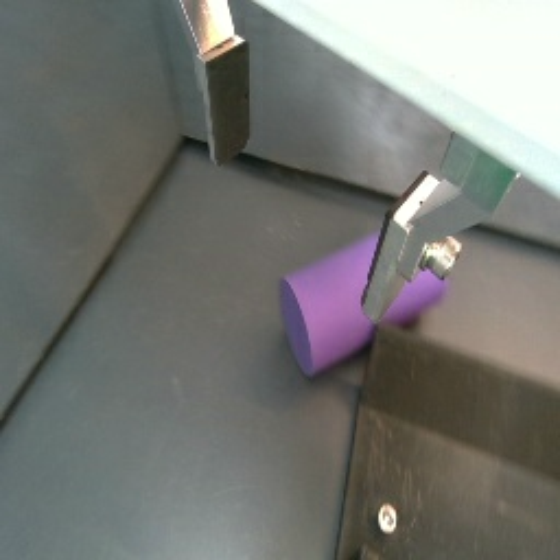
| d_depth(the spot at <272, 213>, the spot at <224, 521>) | 0.110 m. |
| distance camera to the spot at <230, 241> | 0.283 m. |
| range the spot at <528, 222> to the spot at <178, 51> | 0.330 m. |
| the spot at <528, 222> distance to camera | 0.273 m. |
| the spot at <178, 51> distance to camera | 0.329 m. |
